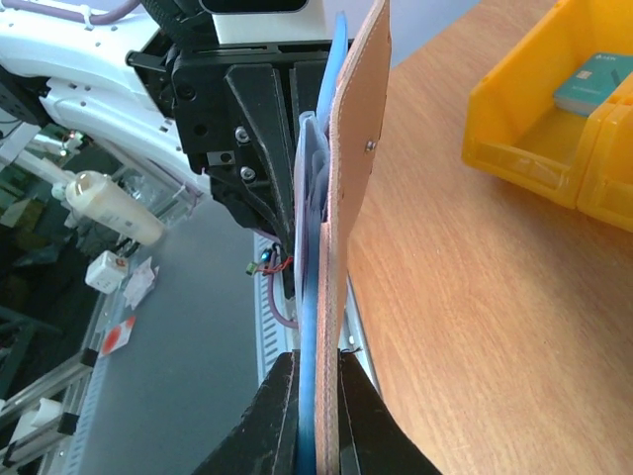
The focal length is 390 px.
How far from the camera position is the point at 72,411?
638 mm

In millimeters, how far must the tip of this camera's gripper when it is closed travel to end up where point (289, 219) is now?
57

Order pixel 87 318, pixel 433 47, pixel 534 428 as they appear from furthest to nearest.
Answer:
pixel 87 318 → pixel 433 47 → pixel 534 428

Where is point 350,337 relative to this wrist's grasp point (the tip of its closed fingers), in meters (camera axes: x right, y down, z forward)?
(0.036, 0.068, 0.287)

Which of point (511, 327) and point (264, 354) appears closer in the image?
point (511, 327)

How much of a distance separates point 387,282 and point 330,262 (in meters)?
0.318

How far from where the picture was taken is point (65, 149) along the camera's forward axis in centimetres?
117.9

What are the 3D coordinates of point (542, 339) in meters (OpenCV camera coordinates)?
(0.164, 0.075, 0.276)

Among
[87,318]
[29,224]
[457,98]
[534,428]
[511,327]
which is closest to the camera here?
[534,428]

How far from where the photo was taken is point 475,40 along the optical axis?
522 mm

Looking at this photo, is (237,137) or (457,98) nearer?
(237,137)

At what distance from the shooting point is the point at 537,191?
31.2 cm

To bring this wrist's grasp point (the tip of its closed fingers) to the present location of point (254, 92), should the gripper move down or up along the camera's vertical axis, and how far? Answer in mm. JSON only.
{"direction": "up", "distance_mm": 90}

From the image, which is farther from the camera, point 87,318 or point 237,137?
point 87,318

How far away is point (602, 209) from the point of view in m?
0.266

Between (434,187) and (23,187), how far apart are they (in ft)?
19.189

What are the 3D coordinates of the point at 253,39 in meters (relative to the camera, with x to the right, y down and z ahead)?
(-0.027, -0.088, 0.174)

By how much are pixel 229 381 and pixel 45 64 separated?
362 millimetres

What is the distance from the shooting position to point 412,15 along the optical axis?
2.100 feet

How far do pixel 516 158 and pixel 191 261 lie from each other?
526mm

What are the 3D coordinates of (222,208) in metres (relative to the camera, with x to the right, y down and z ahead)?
(-0.167, -0.048, 0.709)

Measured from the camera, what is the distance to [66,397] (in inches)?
26.68

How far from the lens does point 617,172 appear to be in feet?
0.869

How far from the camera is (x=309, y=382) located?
0.074 m

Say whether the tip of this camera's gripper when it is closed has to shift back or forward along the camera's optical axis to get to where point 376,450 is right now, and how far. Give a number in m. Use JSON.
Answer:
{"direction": "back", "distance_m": 0.042}

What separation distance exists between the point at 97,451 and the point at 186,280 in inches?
10.46

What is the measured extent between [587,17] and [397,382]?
1.193 feet
